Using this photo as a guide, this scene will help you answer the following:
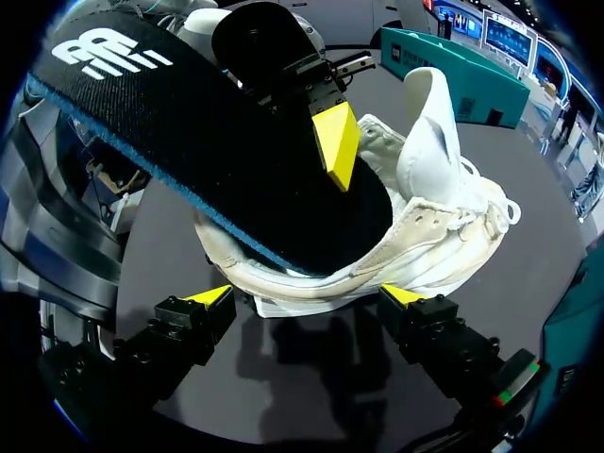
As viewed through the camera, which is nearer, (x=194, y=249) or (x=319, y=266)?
(x=319, y=266)

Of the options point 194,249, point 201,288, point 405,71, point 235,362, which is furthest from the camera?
point 405,71

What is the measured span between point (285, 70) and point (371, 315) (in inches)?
8.52

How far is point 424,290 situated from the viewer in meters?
0.133

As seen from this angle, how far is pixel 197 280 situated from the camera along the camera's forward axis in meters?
0.197

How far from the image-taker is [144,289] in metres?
0.198

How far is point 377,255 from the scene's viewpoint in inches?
3.50

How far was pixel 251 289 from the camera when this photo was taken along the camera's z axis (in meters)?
0.112

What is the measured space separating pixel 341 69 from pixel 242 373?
0.274m

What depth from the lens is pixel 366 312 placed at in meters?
0.159

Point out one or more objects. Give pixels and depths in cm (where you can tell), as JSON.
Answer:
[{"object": "shoe", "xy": [426, 237], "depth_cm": 8.9}, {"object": "insole", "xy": [207, 142]}]

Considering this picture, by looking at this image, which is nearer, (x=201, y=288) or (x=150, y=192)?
(x=201, y=288)

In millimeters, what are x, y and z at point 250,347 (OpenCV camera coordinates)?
(-50, 122, 155)

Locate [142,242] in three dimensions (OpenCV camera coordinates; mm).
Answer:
(-257, 38, 240)

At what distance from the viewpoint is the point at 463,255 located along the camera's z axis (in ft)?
0.386

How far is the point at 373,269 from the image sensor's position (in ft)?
0.314

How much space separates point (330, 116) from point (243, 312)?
18.0 centimetres

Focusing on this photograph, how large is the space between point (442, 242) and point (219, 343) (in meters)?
0.212
